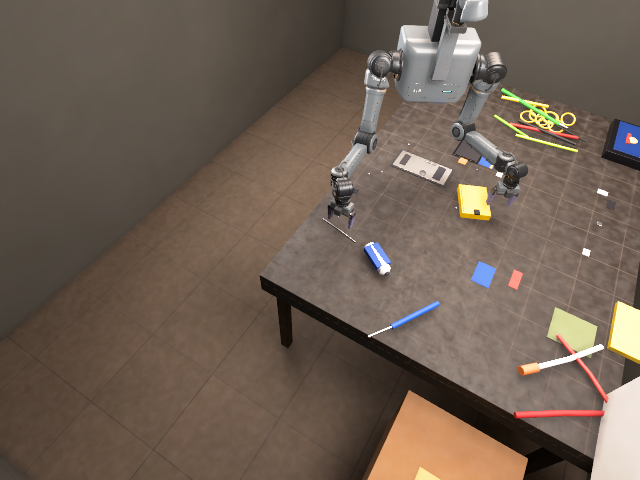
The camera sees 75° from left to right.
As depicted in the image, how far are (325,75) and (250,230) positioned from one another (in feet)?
6.886

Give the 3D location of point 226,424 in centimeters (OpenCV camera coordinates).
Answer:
(-48.5, 95.7, 215.8)

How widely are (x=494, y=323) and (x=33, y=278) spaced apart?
97.25 inches

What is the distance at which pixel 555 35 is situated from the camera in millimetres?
3446

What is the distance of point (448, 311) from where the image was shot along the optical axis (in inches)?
68.26

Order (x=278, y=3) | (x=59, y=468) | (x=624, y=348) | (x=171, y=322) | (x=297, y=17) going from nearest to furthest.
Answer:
(x=624, y=348) → (x=59, y=468) → (x=171, y=322) → (x=278, y=3) → (x=297, y=17)

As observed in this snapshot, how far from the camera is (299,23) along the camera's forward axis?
3.638m

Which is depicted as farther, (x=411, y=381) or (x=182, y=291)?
(x=182, y=291)

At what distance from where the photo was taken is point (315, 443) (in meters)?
2.116

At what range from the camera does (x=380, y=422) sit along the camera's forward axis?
2188mm

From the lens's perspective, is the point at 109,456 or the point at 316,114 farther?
the point at 316,114

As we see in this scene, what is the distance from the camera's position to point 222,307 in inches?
101.17

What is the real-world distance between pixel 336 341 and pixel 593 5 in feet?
10.497

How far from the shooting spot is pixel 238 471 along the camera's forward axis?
2029 millimetres

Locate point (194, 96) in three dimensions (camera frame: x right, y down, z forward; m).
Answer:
(-0.875, -1.000, 2.900)

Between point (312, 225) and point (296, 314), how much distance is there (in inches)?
30.63

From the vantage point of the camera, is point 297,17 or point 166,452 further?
point 297,17

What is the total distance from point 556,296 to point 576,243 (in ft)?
1.159

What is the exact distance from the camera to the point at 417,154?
2335 mm

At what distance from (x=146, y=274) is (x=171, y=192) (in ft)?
2.368

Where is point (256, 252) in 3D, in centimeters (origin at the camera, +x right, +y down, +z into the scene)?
(-43.2, 8.5, 283.3)

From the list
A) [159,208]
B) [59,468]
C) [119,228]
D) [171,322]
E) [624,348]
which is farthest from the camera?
[159,208]

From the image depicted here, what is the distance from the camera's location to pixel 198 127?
10.091ft
